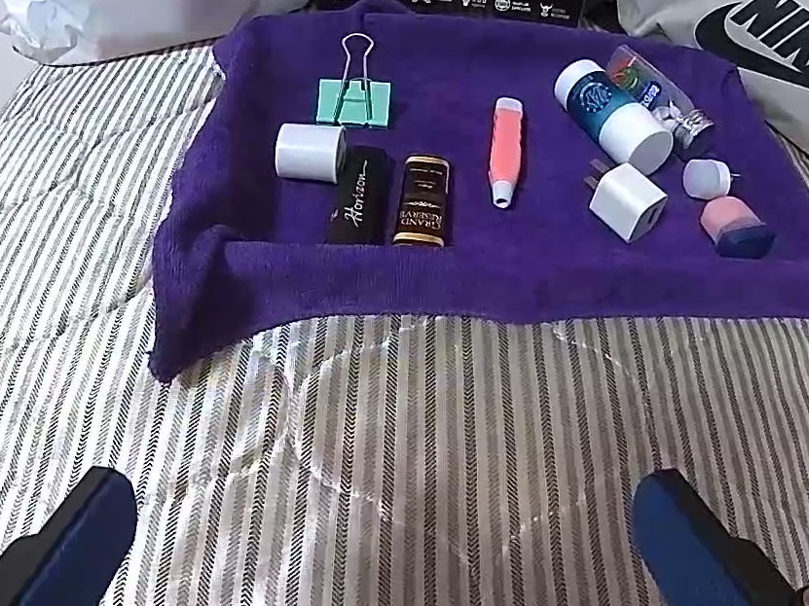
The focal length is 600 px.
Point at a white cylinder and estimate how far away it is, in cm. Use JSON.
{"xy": [309, 152], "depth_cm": 28.1}
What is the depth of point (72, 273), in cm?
27.1
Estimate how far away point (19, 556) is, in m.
0.075
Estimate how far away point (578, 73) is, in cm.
32.2
